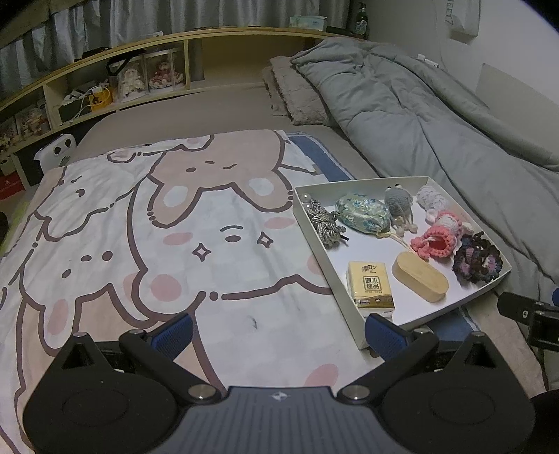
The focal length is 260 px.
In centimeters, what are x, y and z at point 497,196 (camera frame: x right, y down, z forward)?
(41.5, -11.0, 35.6)

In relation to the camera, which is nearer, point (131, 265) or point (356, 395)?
point (356, 395)

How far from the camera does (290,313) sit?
1.046 ft

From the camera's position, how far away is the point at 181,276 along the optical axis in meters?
0.347

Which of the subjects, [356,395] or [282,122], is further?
[282,122]

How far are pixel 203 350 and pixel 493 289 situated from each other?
492 mm

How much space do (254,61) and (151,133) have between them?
81.7cm

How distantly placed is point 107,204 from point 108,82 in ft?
3.189

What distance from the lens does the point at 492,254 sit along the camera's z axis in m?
0.325

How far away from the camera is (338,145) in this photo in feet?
2.324

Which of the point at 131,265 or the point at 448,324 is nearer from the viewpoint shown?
the point at 448,324

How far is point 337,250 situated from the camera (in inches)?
15.48

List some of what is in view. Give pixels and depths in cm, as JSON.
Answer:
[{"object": "blue-green pouch", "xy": [363, 213], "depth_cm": 40.9}, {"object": "grey crochet toy", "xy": [398, 203], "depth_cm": 42.7}, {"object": "grey duvet", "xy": [437, 112], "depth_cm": 57.1}, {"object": "wooden oval box", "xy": [421, 278], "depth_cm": 33.1}, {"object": "cartoon-print blanket", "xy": [157, 227], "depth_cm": 40.7}, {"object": "yellow tissue pack", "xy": [370, 285], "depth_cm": 31.9}]

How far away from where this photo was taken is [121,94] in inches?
34.76

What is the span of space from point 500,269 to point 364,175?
15.39 inches

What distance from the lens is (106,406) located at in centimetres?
4.5

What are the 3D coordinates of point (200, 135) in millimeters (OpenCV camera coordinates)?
(-234, -353, 688)

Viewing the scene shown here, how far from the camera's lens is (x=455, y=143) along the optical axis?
18.03 inches
